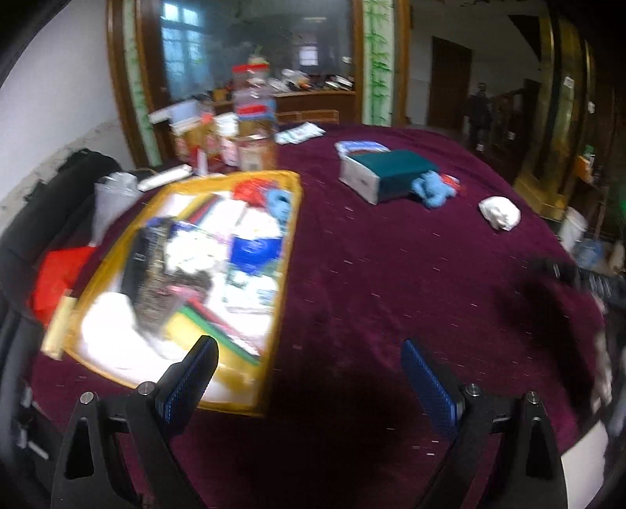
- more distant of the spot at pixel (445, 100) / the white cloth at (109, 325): The spot at pixel (445, 100)
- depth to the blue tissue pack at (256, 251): 22.2 cm
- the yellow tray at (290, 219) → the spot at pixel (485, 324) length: 23.7 cm
